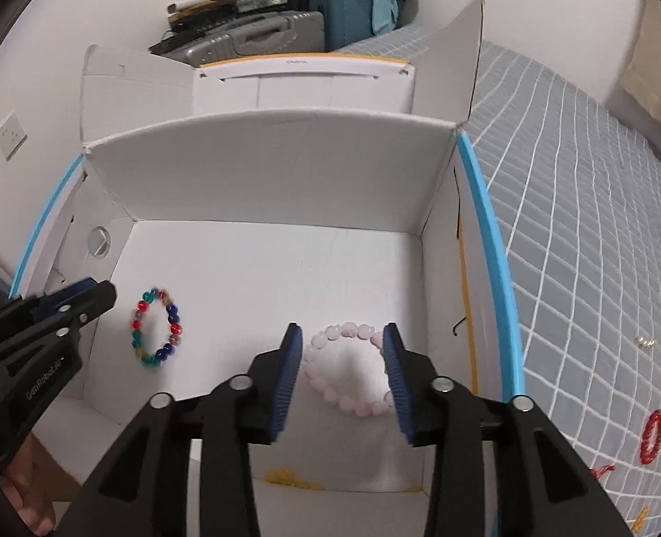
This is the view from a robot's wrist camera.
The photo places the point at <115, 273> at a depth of twenty-four centimetres.
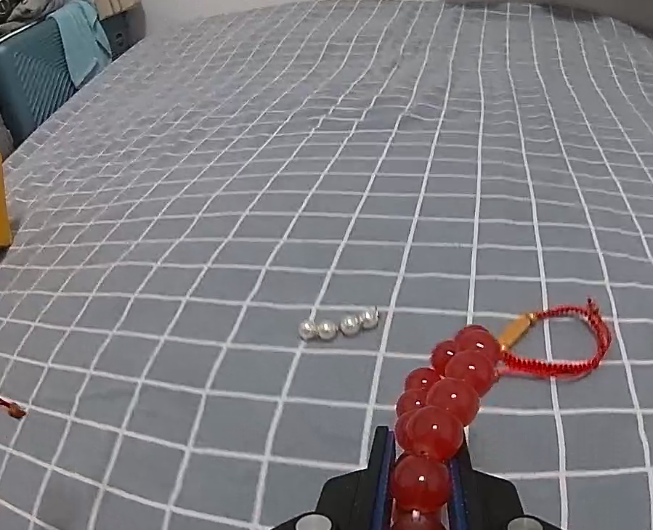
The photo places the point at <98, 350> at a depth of twenty-nine centimetres.
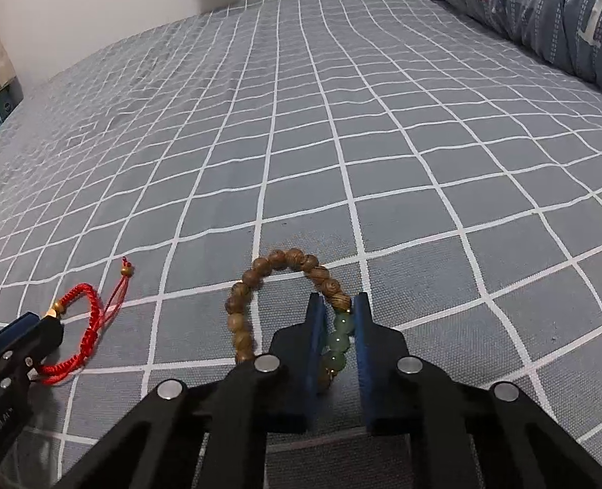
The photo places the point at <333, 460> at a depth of eight centimetres.
